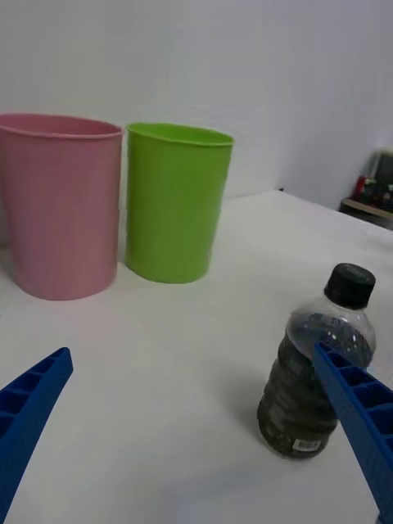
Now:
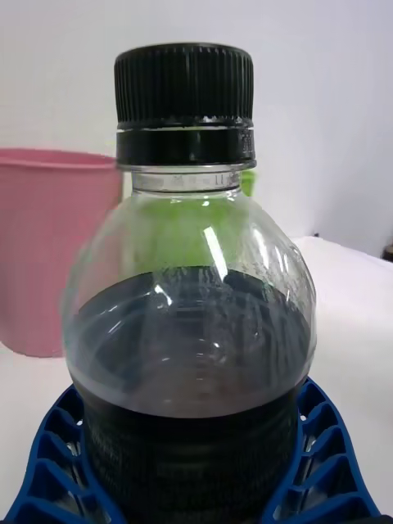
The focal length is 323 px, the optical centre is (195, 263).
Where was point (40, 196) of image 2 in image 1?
[59, 163]
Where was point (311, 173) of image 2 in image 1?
[278, 132]
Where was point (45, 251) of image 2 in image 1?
[63, 210]
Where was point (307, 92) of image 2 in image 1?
[276, 52]
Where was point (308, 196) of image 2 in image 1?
[275, 153]
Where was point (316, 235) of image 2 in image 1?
[281, 189]
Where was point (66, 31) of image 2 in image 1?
out of view
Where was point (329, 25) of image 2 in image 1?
out of view
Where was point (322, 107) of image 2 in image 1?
[290, 67]
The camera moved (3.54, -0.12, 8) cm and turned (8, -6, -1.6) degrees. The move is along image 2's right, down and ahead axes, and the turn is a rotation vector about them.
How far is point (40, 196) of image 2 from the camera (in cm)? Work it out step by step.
Match in image 1: (59, 163)
Lens distortion: small
Without the rotation = (59, 163) rotated by (-8, 6, 1.6) degrees = (103, 210)
Parallax in x = 103 - 40 = 63 px
Pixels from centre = 103 - 195 = -92 px
Depth = (focal length * move right - pixels from centre * move ahead) / parallax = (323 * 3.54 - (-92) * 8) / 63 = (1143.42 - (-736)) / 63 = 1879.42 / 63 = 29.8 cm
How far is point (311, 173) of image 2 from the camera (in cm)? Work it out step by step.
Match in image 1: (278, 132)
Lens distortion: small
Without the rotation = (278, 132) rotated by (-8, 6, 1.6) degrees = (314, 181)
Parallax in y = 181 - 173 = 8 px, too small to triangulate
Depth by eye: about 88.2 cm
